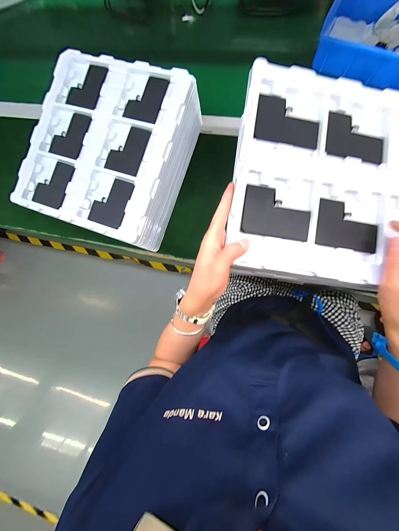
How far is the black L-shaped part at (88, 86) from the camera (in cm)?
38.6
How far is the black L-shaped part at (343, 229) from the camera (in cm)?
26.6
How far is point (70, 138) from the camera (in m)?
0.38
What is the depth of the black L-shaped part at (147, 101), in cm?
36.5
